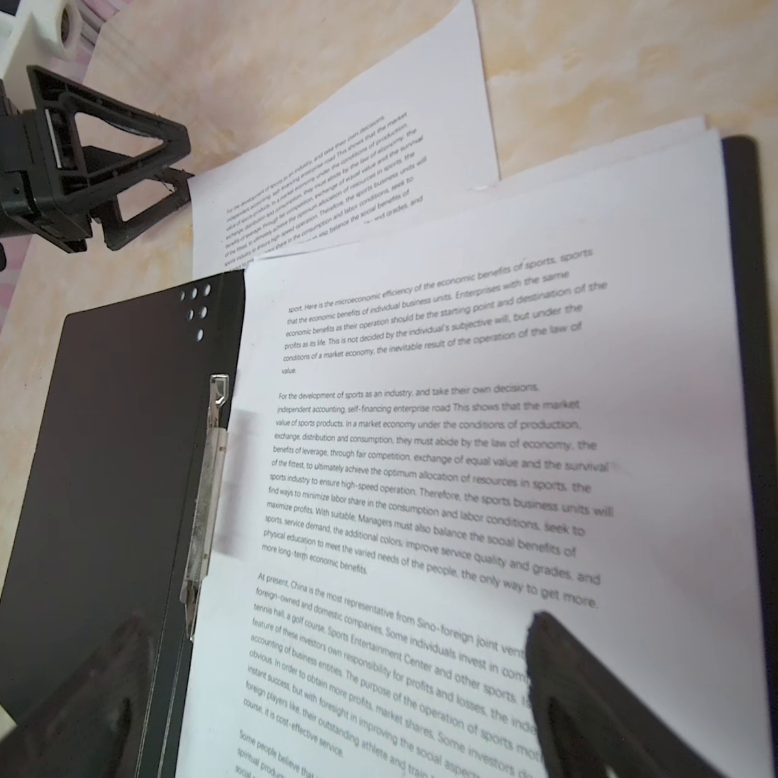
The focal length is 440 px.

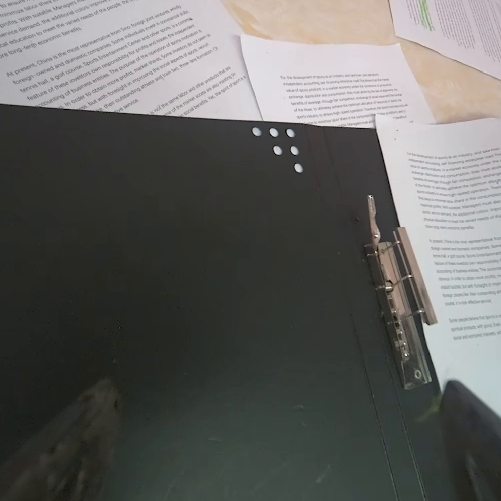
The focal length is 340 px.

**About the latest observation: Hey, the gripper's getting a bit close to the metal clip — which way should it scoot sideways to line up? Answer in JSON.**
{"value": "right"}

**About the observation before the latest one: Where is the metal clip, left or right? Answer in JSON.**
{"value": "left"}

